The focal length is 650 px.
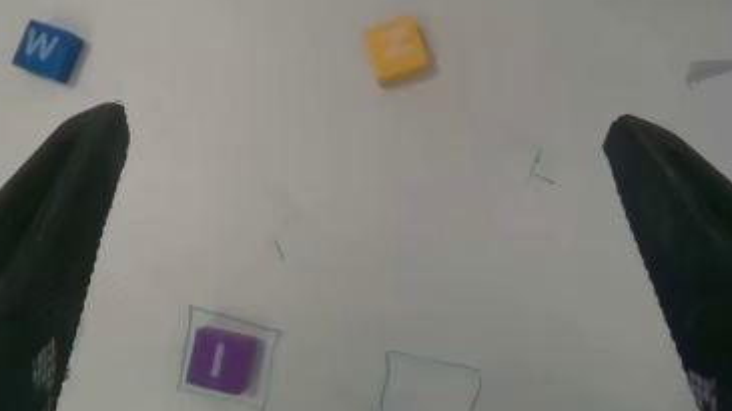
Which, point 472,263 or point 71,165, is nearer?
point 71,165

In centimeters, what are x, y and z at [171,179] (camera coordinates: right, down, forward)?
(-11.2, -1.5, 36.6)

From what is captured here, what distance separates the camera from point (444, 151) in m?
0.362

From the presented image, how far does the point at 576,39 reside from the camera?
364 mm

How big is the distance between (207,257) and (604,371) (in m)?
0.218

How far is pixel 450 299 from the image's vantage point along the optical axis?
0.355 metres

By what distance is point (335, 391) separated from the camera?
0.353 meters

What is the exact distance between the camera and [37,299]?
0.293 ft

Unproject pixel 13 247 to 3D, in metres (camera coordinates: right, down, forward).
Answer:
(-0.051, 0.006, 0.091)

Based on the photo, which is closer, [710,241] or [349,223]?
[710,241]

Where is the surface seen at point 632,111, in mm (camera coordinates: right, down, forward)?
(143, -51, 359)

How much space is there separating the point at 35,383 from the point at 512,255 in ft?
0.962

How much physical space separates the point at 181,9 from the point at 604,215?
266 mm

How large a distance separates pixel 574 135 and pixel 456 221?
0.260 feet

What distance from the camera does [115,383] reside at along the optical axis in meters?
0.358

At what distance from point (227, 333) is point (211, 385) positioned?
0.027 metres

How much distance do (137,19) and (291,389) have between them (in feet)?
0.763

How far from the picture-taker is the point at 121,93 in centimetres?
37.2

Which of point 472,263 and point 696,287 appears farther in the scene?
point 472,263

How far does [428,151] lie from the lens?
36.2cm

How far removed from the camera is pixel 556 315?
1.156 ft
